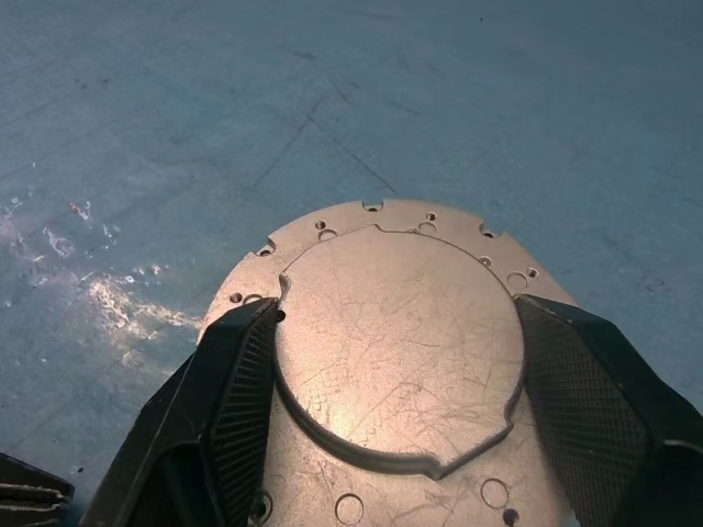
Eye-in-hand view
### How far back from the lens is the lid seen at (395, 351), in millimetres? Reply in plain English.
From the lens, the lid seen at (395, 351) is about 94 mm away.

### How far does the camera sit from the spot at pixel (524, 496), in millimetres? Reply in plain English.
The estimated depth of the spot at pixel (524, 496) from the camera is 81 mm.

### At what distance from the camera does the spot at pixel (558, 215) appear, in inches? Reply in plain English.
Seen from the camera, the spot at pixel (558, 215) lies at a depth of 7.3 in.

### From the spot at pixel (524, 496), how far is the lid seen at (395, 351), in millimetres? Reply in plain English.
Measured in 3D, the distance from the spot at pixel (524, 496) to the lid seen at (395, 351) is 36 mm.

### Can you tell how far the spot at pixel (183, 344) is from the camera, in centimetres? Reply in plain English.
Measured from the camera, the spot at pixel (183, 344) is 14.5 cm away.

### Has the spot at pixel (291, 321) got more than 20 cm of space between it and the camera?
no

